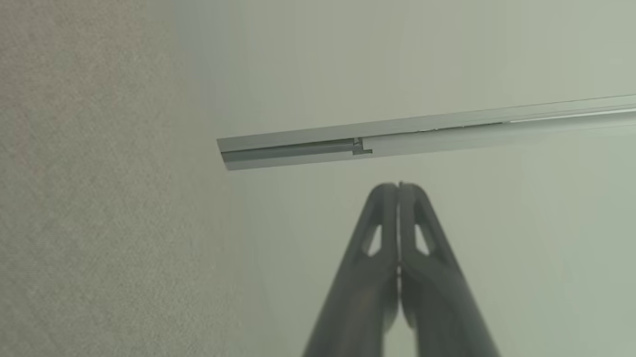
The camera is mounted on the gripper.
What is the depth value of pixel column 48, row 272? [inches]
Roughly 8.6 inches from the viewpoint.
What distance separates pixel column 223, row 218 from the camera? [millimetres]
It's about 439 millimetres away.
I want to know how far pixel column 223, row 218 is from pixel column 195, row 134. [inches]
Roughly 3.3 inches in a straight line.
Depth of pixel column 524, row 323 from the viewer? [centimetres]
It's 100.1 centimetres away.
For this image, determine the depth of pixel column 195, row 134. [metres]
0.402 metres from the camera.
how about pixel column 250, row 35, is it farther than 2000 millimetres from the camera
no
